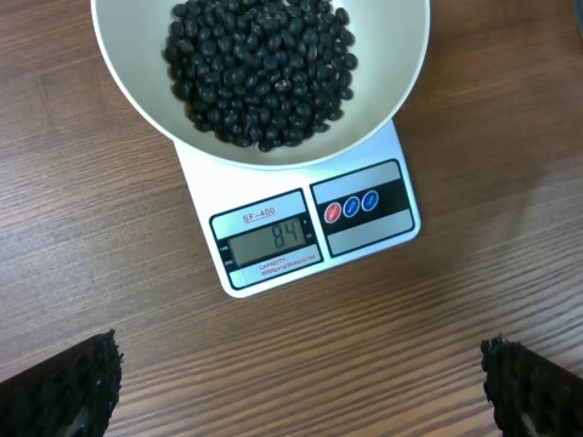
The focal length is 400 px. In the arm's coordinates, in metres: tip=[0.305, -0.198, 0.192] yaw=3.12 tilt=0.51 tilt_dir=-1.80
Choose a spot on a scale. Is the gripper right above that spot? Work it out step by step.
Scale: at (313, 182)
Going straight down, the gripper lands at: (280, 276)
Offset right in the picture ≈ 0.022 m
Offset up in the picture ≈ 0.067 m
Picture right, in the arm's axes = (cos(yaw), sin(yaw)) = (cos(3.12), sin(3.12)) = (-1.000, 0.022)
Picture up, in the arm's axes = (-sin(yaw), cos(yaw)) = (-0.022, -1.000)
Move = offset right × picture right + offset up × picture up = 0.022 × (-1.000, 0.022) + 0.067 × (-0.022, -1.000) = (-0.023, -0.067) m
Goal = tip + move = (0.305, -0.198) + (-0.023, -0.067) = (0.282, -0.265) m
Distance to move = √((-0.023)² + (-0.067)²) = 0.071 m
Lined up (within 0.02 m)? 0.071 ≥ 0.02, so no
